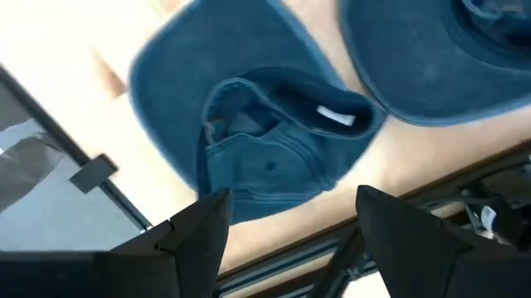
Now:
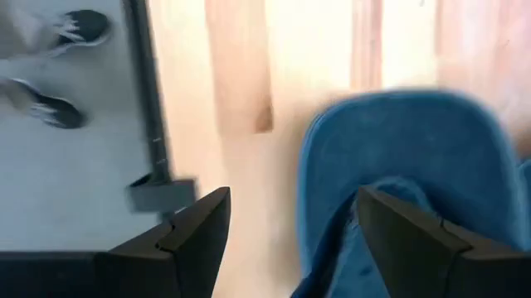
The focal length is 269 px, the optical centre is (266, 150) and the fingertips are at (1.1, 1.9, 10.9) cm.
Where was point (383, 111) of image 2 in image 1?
[191, 24]
